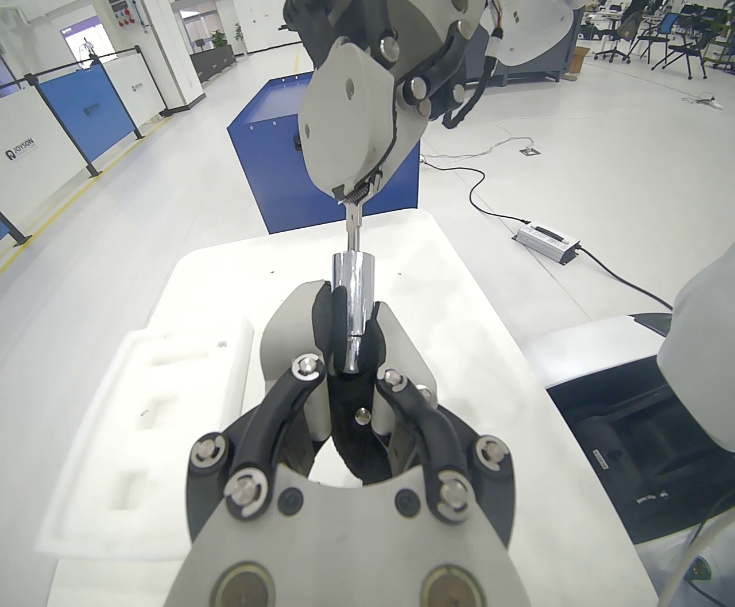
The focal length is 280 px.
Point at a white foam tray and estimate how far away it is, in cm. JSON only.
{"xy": [167, 388], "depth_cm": 36.9}
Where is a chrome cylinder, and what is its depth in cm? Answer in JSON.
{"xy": [353, 268], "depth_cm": 12.0}
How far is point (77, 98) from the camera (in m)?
2.919
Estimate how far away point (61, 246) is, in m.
2.088
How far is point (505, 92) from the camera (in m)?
3.242
